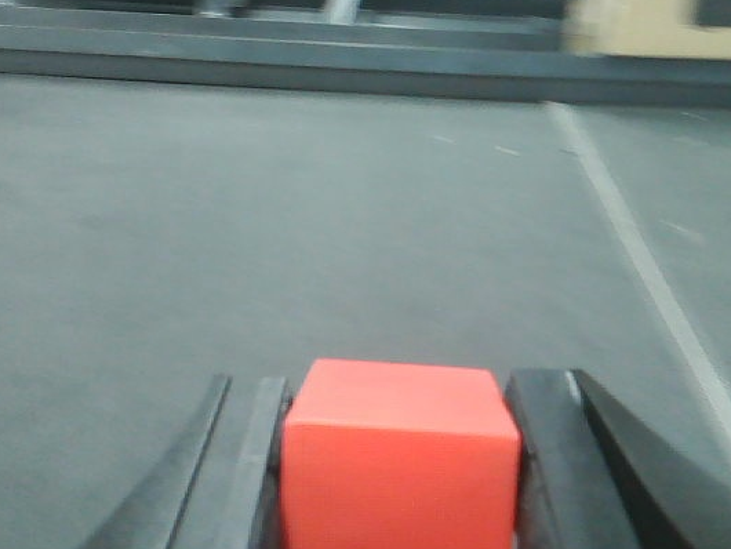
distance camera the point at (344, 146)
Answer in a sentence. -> I'd say 924 mm.
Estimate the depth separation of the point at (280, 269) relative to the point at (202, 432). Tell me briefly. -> Something like 572 mm.
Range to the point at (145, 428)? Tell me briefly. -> 495 mm.
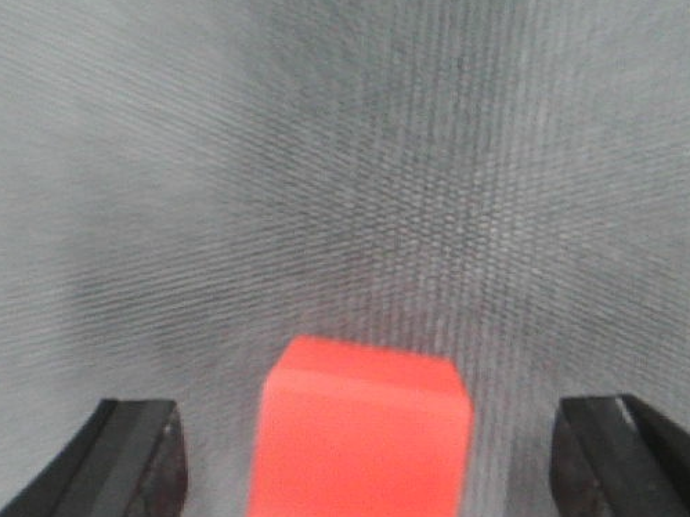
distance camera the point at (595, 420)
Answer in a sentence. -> I'd say 102 mm.
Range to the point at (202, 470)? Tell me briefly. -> 139 mm.
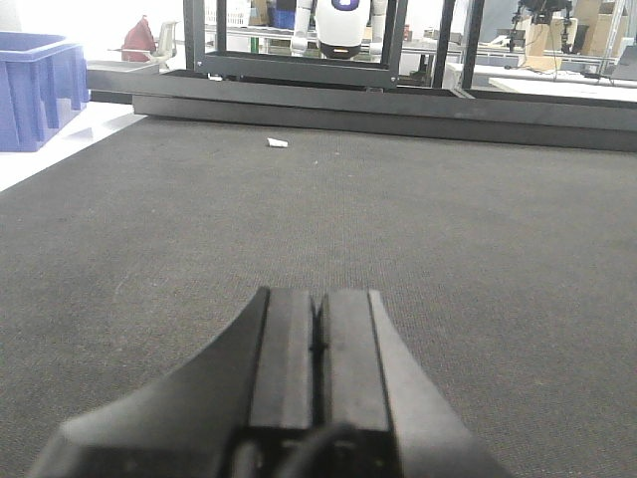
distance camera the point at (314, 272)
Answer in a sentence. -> I'd say 437 mm.
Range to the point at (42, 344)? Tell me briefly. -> 322 mm.
